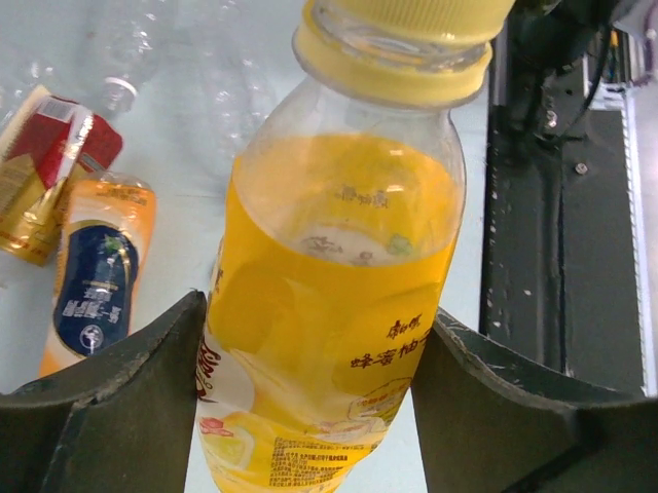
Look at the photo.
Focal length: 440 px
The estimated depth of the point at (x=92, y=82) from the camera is 46 cm.
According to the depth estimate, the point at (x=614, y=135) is 42 cm from the camera.
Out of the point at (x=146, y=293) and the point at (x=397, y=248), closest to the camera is the point at (x=397, y=248).
